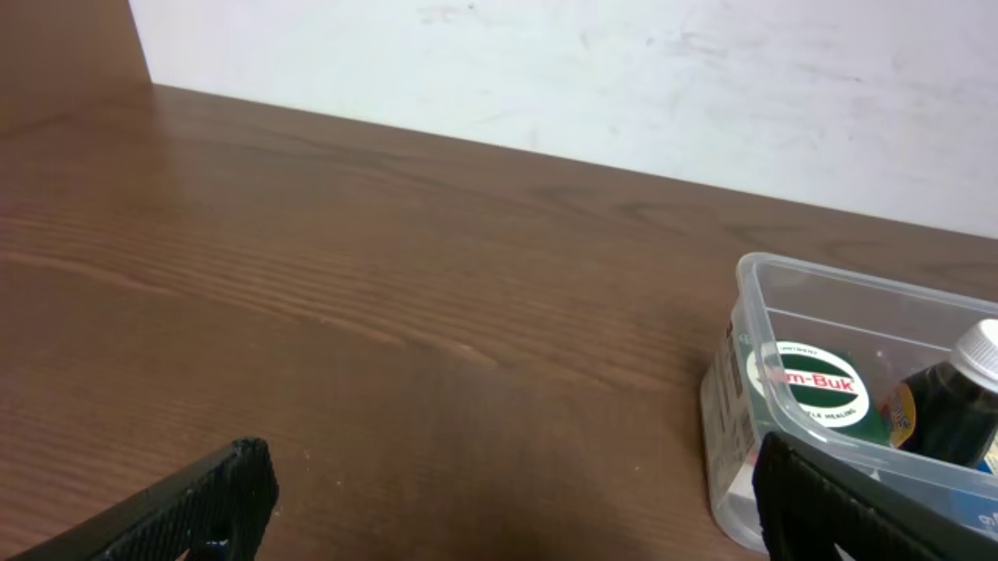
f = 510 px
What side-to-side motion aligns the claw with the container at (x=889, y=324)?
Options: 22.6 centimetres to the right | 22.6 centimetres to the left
22.6 centimetres to the right
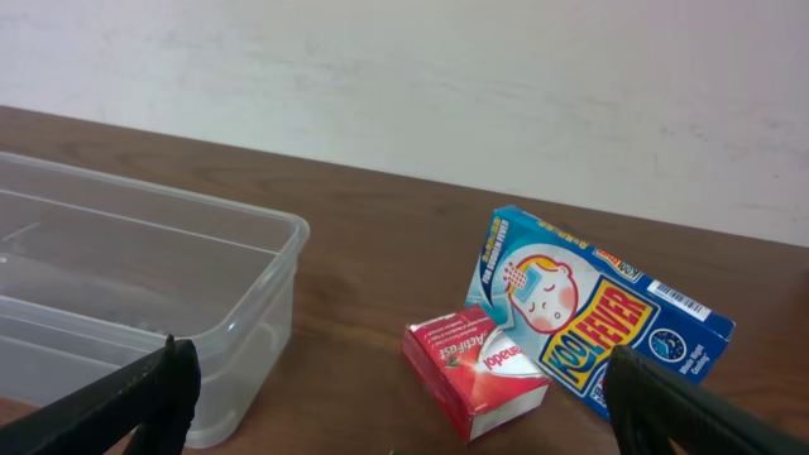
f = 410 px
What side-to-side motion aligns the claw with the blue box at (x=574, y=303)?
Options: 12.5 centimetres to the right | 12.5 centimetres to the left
12.5 centimetres to the right
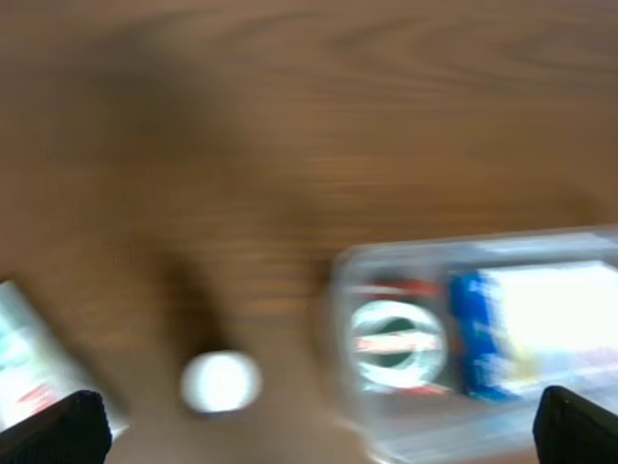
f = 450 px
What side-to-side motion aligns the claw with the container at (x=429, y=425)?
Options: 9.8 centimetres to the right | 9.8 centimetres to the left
9.8 centimetres to the right
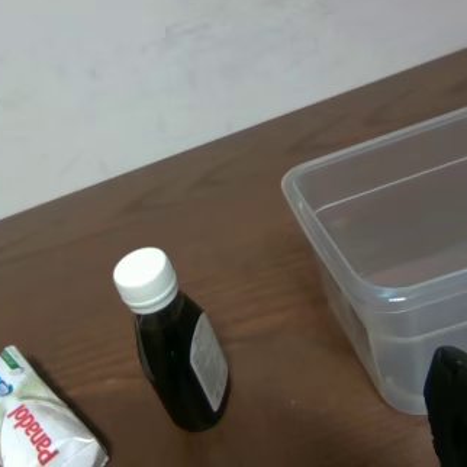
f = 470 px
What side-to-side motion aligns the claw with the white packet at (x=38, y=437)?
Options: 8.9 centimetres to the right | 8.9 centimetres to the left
8.9 centimetres to the left
